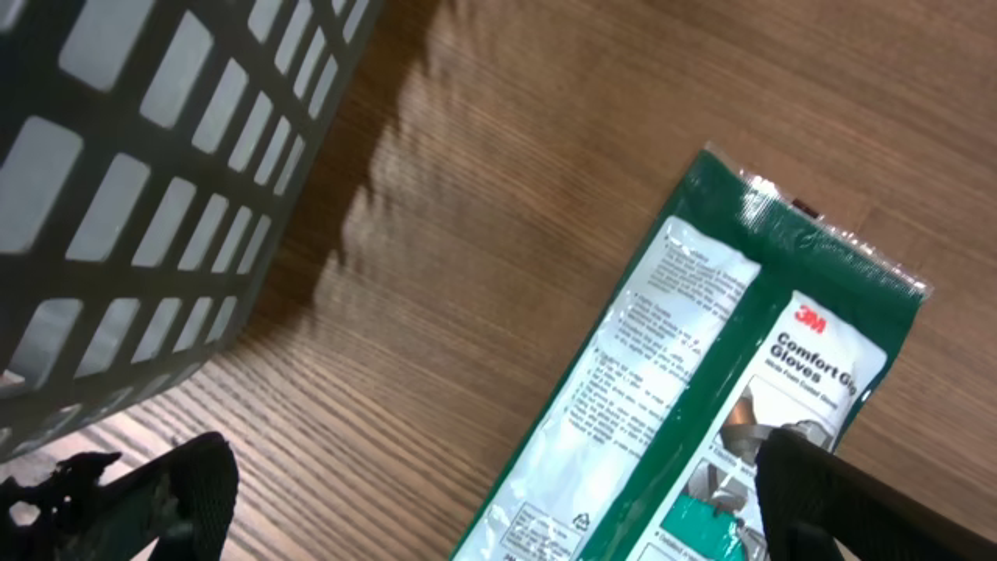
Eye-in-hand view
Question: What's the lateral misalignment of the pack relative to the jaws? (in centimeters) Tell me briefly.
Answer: Centering the tool tip on the pack calls for a sideways translation of 11.9cm right.

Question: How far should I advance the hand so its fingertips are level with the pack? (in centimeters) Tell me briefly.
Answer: To be level with the pack, the gripper must still advance 13.6cm.

